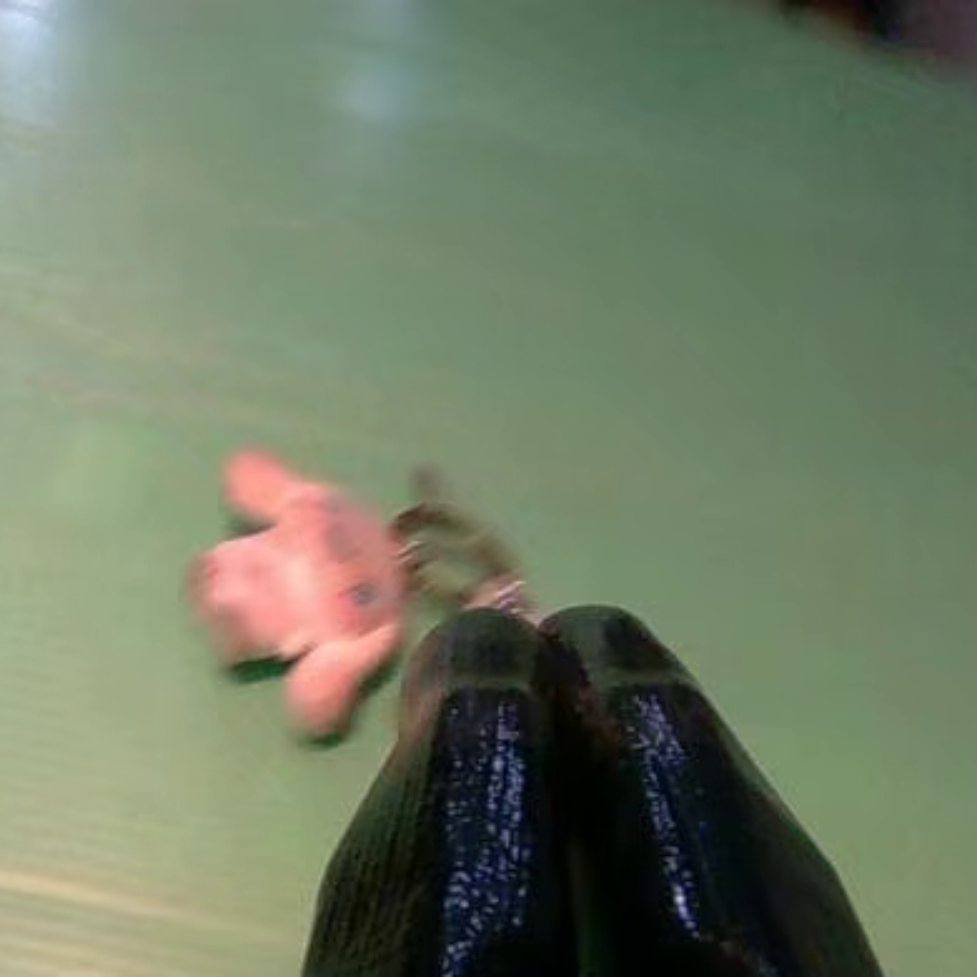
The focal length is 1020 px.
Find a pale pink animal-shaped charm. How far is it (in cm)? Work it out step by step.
Pixel: (304, 589)
Edges: (224, 543), (389, 656)
Apparent size = sqrt((389 - 224)**2 + (656 - 543)**2) = 200 px
Real size ~ 3.4 cm
Depth = focal length * real size / apparent size = 1020 * 3.4 / 200 = 17.3 cm
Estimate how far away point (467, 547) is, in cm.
20.0
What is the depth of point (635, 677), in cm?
7.7
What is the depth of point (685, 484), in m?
0.230
